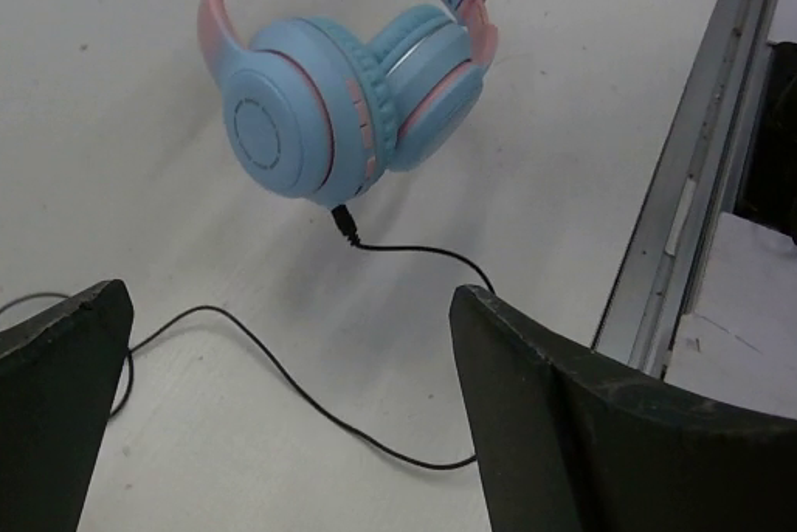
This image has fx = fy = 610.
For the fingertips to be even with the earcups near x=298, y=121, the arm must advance 11.5 centimeters.
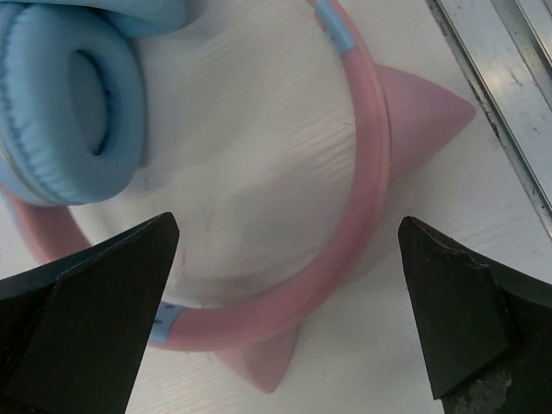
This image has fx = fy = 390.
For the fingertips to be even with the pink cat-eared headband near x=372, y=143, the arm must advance 3.9 centimeters.
